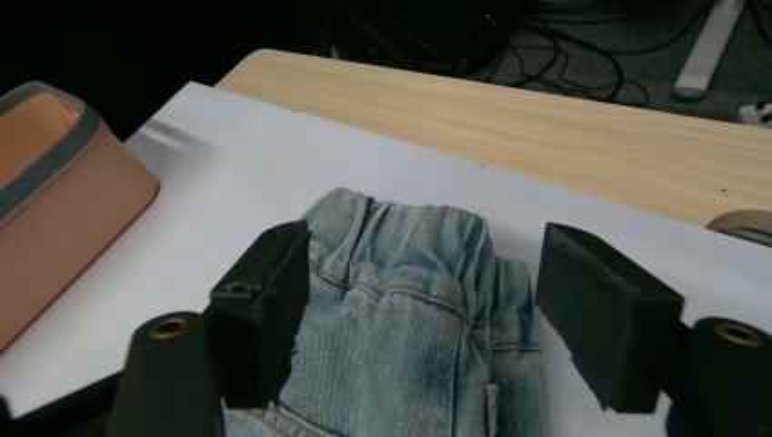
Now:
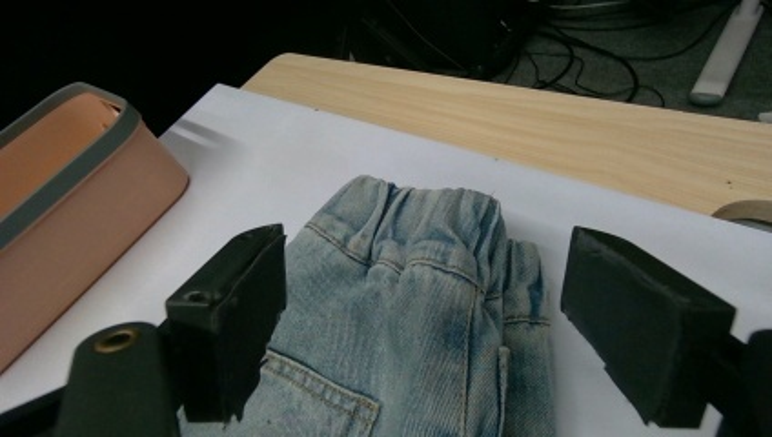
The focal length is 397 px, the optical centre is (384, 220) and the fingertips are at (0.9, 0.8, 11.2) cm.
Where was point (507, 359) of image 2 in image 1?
[496, 397]
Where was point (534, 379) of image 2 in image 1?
[525, 413]
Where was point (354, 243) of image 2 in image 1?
[329, 264]
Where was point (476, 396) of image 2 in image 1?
out of view
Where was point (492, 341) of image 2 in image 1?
[479, 378]
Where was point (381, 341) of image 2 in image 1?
[359, 374]
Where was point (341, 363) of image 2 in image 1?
[316, 399]
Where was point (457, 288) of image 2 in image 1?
[441, 321]
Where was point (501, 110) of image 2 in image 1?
[487, 111]
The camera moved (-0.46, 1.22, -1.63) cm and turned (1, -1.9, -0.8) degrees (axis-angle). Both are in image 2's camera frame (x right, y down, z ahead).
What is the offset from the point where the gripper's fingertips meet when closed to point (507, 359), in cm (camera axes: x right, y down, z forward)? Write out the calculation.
Match in image 1: (496, 397)
Lens distortion: small
Without the rotation = (496, 397) rotated by (-1, 1.9, 0.8) degrees = (509, 409)
Parallax in y = 409 − 359 = 50 px
Pixels from centre = 409 − 220 = 189 px
Depth = (focal length × move down − pixels from centre × move ahead) ÷ parallax = (397 × 1.22 − 189 × (-1.63)) ÷ 50 = (484.34 − (-308.07)) ÷ 50 = 792.41 ÷ 50 = 15.8 cm
Right of the camera = (x − centre x) × depth ÷ focal length = (507 − 384) × 15.8 ÷ 397 = 4.9 cm
Down from the camera = (y − centre y) × depth ÷ focal length = (359 − 220) × 15.8 ÷ 397 = 5.5 cm
Offset = (right, down, depth) − fingertips = (4.9, 5.5, 15.8) − (0.9, 0.8, 11.2) = (4.0, 4.7, 4.6) cm
Would closing now pinch that exact spot? no
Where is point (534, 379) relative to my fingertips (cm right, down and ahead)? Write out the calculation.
Match in image 1: (525, 413)
Lens distortion: small
Without the rotation = (525, 413) rotated by (-1, 1.9, 0.8) degrees = (538, 426)
Parallax in y = 426 − 379 = 47 px
Pixels from centre = 426 − 220 = 206 px
Depth = (focal length × move down − pixels from centre × move ahead) ÷ parallax = (397 × 1.22 − 206 × (-1.63)) ÷ 47 = (484.34 − (-335.78)) ÷ 47 = 820.12 ÷ 47 = 17.4 cm
Right of the camera = (x − centre x) × depth ÷ focal length = (534 − 384) × 17.4 ÷ 397 = 6.6 cm
Down from the camera = (y − centre y) × depth ÷ focal length = (379 − 220) × 17.4 ÷ 397 = 7.0 cm
Offset = (right, down, depth) − fingertips = (6.6, 7.0, 17.4) − (0.9, 0.8, 11.2) = (5.7, 6.2, 6.2) cm
Would closing now pinch that exact spot? no
